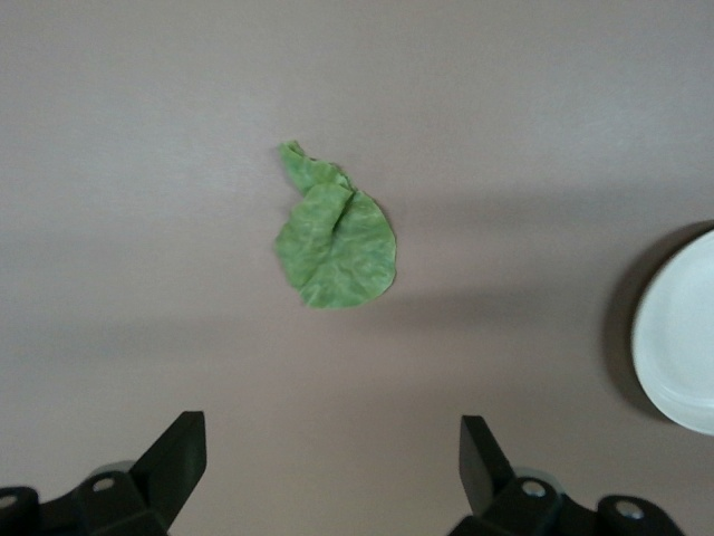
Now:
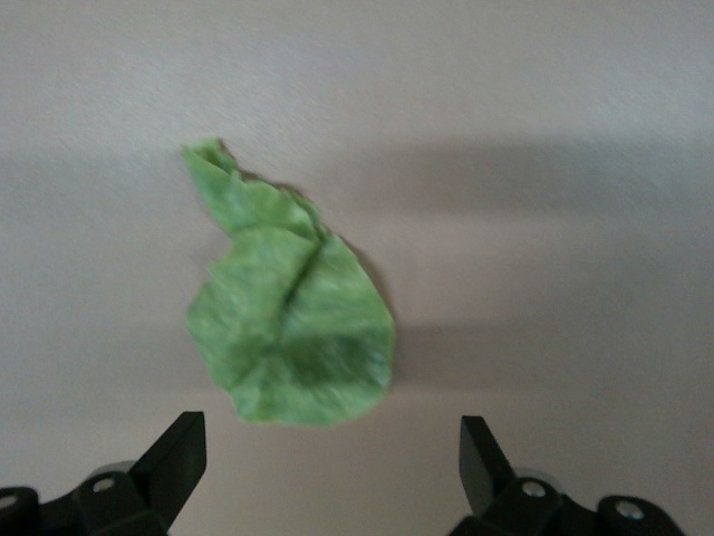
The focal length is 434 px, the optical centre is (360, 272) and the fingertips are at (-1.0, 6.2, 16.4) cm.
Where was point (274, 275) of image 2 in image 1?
[330, 210]
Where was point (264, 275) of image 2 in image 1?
[325, 210]
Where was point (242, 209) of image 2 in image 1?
[310, 177]
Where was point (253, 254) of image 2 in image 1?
[319, 198]
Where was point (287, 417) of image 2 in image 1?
[334, 303]
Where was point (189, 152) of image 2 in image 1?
[279, 146]
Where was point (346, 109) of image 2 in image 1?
[364, 122]
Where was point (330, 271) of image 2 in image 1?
[359, 209]
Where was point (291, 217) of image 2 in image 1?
[337, 180]
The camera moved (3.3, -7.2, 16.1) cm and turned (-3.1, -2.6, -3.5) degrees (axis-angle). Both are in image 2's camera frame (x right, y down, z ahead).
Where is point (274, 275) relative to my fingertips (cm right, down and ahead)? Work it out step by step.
Same point in image 1: (330, 210)
Lens distortion: small
Corrected for the turn = (330, 210) rotated by (3.1, 2.6, 3.5) degrees = (354, 185)
Disparity in y = 185 - 275 = -90 px
Pixels from centre = 185 - 272 = -87 px
Depth = (focal length · move down - pixels from centre · move ahead) / disparity = (434 · (-7.2) - (-87) · 16.1) / (-90) = (-3124.8 - (-1400.7)) / (-90) = -1724.1 / (-90) = 19.2 cm
Right of the camera = (x - centre x) · depth / focal length = (274 - 360) · 19.2 / 434 = -3.8 cm
Down from the camera = (y - centre y) · depth / focal length = (275 - 272) · 19.2 / 434 = 0.1 cm
Offset = (right, down, depth) - fingertips = (-3.8, 0.1, 19.2) - (-1.0, 6.2, 16.4) = (-2.8, -6.1, 2.8) cm
Between the fingers? no
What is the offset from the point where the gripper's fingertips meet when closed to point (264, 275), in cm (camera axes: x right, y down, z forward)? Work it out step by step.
Same point in image 1: (325, 210)
Lens distortion: small
Corrected for the turn = (325, 210) rotated by (3.1, 2.6, 3.5) degrees = (349, 185)
Disparity in y = 185 - 275 = -90 px
Pixels from centre = 185 - 272 = -87 px
Depth = (focal length · move down - pixels from centre · move ahead) / disparity = (434 · (-7.2) - (-87) · 16.1) / (-90) = (-3124.8 - (-1400.7)) / (-90) = -1724.1 / (-90) = 19.2 cm
Right of the camera = (x - centre x) · depth / focal length = (264 - 360) · 19.2 / 434 = -4.2 cm
Down from the camera = (y - centre y) · depth / focal length = (275 - 272) · 19.2 / 434 = 0.1 cm
Offset = (right, down, depth) - fingertips = (-4.2, 0.1, 19.2) - (-1.0, 6.2, 16.4) = (-3.2, -6.1, 2.8) cm
Between the fingers? no
